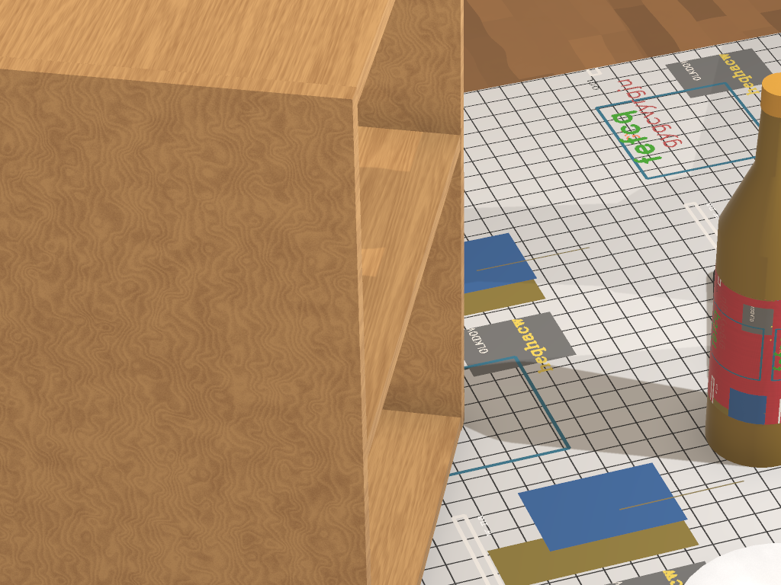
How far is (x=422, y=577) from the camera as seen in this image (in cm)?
193.1

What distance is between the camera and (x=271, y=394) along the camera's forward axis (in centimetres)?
161.7

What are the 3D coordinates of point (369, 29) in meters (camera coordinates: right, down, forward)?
(-0.012, -0.145, 1.544)

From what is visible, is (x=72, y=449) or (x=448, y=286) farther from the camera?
(x=448, y=286)

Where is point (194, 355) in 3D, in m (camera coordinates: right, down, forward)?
(-0.112, 0.036, 1.610)

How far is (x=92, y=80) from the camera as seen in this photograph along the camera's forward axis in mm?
1510

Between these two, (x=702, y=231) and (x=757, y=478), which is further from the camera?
(x=702, y=231)

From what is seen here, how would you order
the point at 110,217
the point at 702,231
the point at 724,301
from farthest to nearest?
the point at 702,231, the point at 724,301, the point at 110,217

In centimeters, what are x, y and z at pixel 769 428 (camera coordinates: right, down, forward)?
(26.9, 9.7, 199.8)

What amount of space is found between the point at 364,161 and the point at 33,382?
335 mm

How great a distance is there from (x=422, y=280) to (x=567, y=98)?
480mm

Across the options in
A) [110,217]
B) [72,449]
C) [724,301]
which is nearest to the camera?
[110,217]

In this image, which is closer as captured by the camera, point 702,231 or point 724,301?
point 724,301

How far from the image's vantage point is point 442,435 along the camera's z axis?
2.036 metres

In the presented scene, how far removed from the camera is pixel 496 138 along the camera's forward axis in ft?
7.777

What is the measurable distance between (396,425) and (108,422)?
1.406ft

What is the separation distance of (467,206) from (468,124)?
121 millimetres

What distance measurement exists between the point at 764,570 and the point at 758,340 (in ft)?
0.527

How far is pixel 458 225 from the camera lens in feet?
6.397

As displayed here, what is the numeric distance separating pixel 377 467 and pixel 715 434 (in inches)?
9.62

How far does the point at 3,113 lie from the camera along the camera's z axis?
1534mm

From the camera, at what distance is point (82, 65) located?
1.518m

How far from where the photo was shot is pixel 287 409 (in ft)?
5.320
